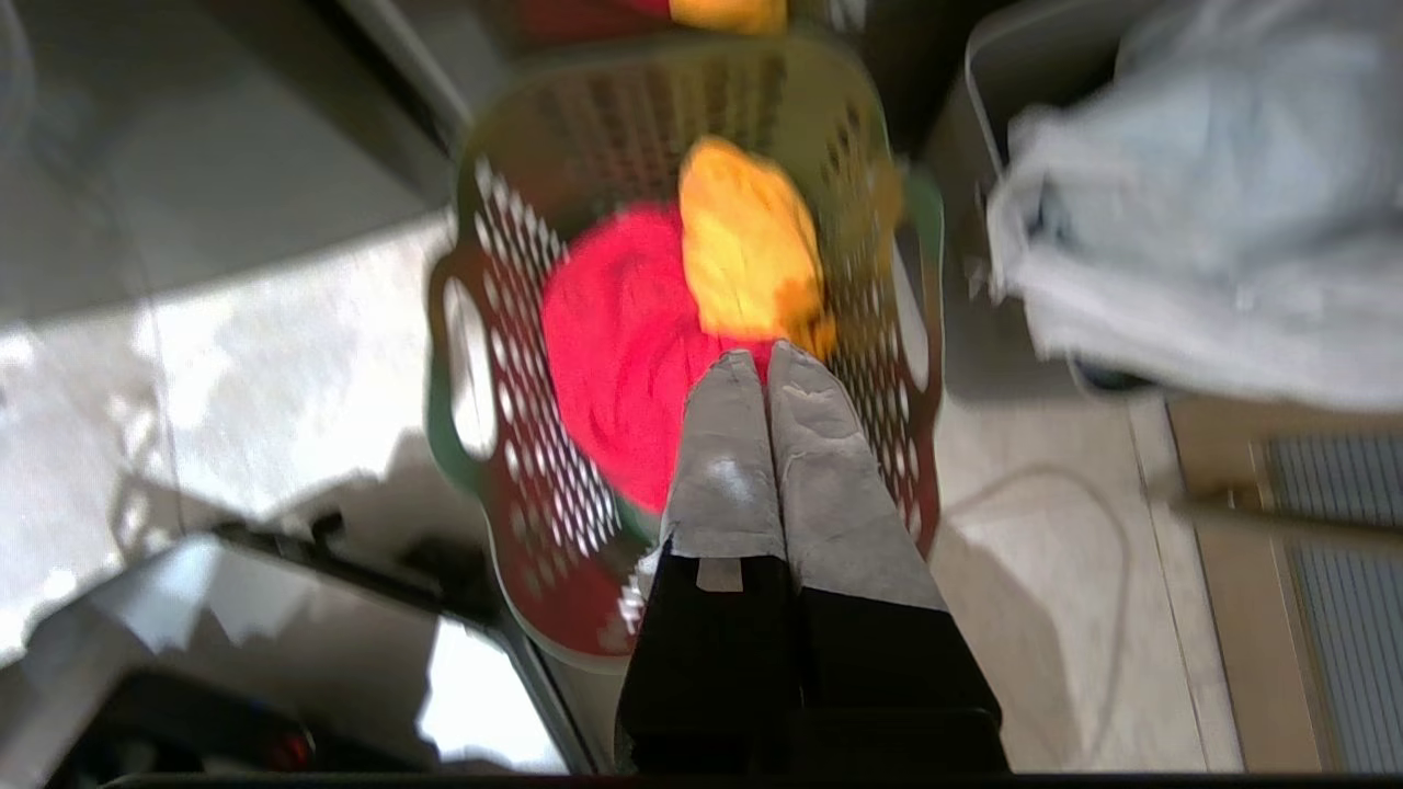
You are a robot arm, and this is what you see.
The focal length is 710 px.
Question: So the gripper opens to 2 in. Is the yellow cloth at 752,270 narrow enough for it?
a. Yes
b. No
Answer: b

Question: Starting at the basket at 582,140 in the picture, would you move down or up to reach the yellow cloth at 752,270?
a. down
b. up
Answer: a

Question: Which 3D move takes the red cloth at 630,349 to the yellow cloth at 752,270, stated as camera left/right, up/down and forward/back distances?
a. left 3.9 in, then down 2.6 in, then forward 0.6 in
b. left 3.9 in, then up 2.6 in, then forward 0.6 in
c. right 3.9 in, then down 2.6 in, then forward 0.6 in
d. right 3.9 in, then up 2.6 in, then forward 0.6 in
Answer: d

